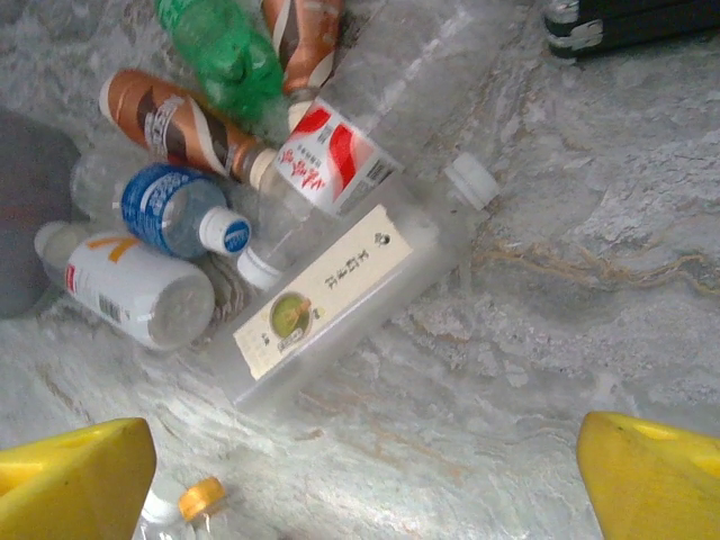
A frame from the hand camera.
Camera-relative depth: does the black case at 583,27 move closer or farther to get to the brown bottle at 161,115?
Farther.
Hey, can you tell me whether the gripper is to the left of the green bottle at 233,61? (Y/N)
N.
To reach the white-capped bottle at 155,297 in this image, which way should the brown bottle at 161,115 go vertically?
Down.
